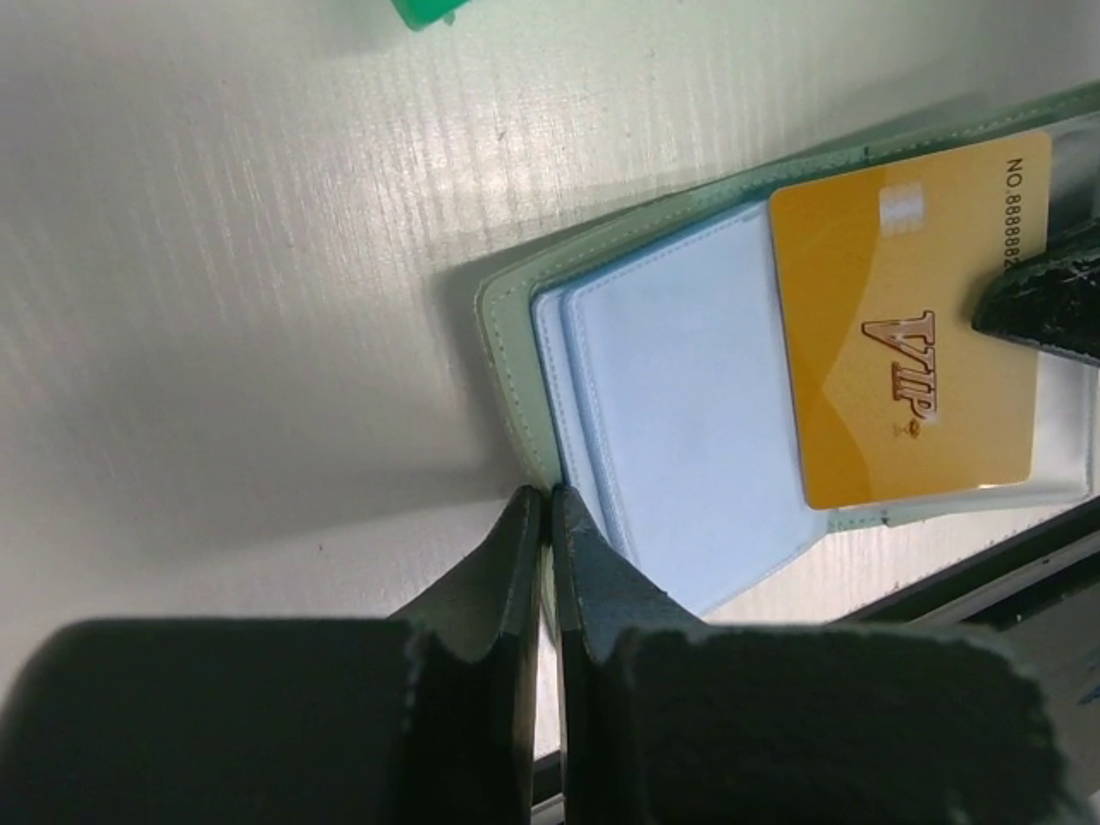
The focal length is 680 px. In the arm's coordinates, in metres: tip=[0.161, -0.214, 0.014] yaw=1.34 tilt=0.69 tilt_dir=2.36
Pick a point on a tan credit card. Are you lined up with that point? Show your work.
Tan credit card: pixel (915, 404)
Going straight down, the gripper lands at: (518, 490)
Error right in the image: about 0.091 m
Error up in the image: about 0.017 m
Image right, in the arm's axes = (cos(yaw), sin(yaw)) = (cos(1.34), sin(1.34)) = (0.229, 0.973)
Image up, in the arm's axes = (-sin(yaw), cos(yaw)) = (-0.973, 0.229)
Move = error right * image right + error up * image up = 0.091 * (0.229, 0.973) + 0.017 * (-0.973, 0.229) = (0.004, 0.092) m
New position = tip + move = (0.161, -0.214) + (0.004, 0.092) = (0.165, -0.122) m
Length of the move = sqrt(0.004^2 + 0.092^2) = 0.092 m
Lined up (within 0.02 m)? 0.092 >= 0.02, so no
